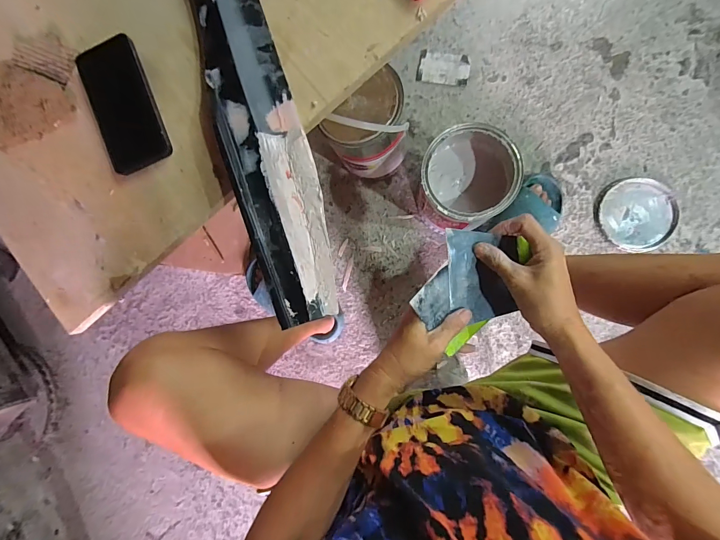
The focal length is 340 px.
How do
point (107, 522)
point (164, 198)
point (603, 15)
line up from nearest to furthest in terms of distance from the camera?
point (164, 198), point (603, 15), point (107, 522)

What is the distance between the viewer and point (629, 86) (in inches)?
29.08

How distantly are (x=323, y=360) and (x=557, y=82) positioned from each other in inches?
32.41

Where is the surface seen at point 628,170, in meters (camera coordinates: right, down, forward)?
(0.575, -0.213, 0.735)

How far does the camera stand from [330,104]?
1.362 ft

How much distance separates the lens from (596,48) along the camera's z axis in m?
0.750

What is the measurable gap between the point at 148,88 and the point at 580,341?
1.862 ft

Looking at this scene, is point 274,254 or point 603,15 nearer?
point 274,254

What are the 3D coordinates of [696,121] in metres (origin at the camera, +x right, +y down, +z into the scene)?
(0.701, -0.310, 0.715)

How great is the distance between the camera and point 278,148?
397 millimetres

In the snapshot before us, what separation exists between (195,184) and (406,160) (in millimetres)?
501

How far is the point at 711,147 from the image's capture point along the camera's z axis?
71.1 cm

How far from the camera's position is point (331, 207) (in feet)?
2.713

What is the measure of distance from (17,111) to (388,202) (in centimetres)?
63.0

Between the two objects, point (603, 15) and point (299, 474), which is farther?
point (603, 15)

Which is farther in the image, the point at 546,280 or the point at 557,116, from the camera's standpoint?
the point at 557,116

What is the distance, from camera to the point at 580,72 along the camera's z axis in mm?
753

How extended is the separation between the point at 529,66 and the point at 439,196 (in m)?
0.401

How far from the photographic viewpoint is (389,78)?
589 mm

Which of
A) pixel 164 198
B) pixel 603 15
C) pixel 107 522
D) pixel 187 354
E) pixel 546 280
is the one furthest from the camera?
pixel 107 522

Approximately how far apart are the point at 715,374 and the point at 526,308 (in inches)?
8.00

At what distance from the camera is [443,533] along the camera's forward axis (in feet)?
0.845

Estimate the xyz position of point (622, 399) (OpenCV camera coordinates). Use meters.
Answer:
(0.230, 0.114, 0.301)
